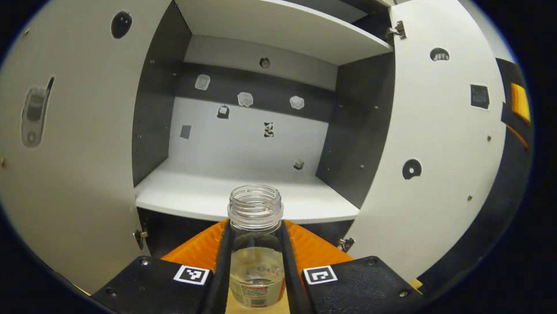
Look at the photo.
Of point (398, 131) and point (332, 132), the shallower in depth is point (398, 131).
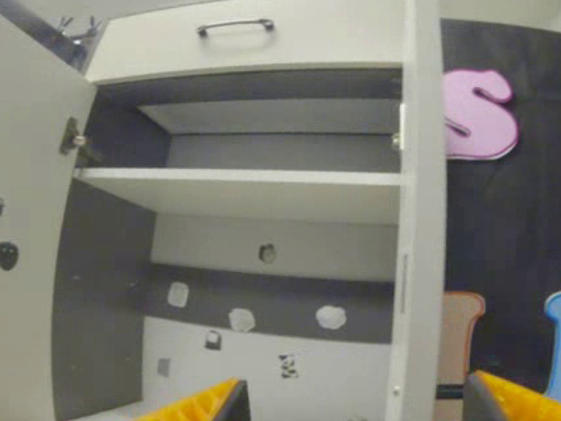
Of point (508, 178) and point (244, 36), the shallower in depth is point (244, 36).
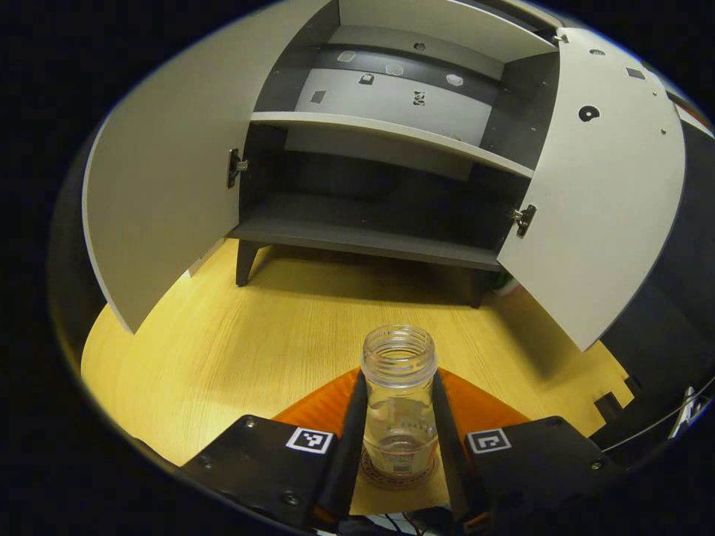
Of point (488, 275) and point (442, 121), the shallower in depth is point (488, 275).
